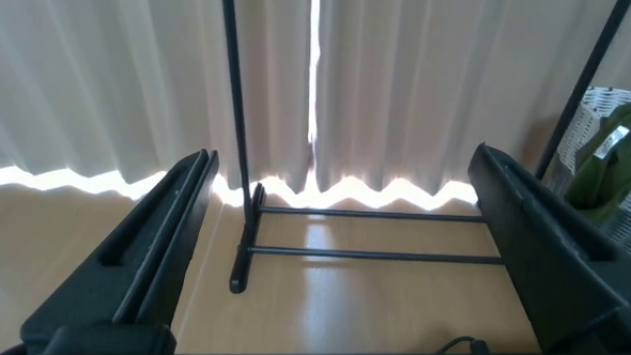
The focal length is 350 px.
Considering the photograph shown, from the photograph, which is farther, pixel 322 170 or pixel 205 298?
pixel 322 170

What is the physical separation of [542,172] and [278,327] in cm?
75.4

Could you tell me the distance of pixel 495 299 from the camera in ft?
3.008

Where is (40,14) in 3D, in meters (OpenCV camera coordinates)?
(-0.702, -0.416, 0.882)

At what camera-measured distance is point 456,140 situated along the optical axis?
1.058 meters

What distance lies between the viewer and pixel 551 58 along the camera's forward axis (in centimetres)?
89.6

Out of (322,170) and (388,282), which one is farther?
(322,170)

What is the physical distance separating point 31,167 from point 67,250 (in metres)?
0.391

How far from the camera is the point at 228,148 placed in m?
1.101

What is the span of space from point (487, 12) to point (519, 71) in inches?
7.59

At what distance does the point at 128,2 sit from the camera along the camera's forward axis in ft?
2.840

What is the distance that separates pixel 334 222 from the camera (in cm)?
112.1

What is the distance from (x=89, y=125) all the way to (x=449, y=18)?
1.083 m

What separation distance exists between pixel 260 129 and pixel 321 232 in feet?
1.226

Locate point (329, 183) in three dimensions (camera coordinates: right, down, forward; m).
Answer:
(0.046, 0.019, 1.170)

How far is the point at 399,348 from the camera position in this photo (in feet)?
2.693

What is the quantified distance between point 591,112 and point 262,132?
83.9 cm

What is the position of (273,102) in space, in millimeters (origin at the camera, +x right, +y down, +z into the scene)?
(-128, -226, 1047)

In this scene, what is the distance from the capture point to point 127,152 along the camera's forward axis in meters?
1.129

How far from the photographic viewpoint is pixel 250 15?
0.891 m

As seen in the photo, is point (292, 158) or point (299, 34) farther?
point (292, 158)
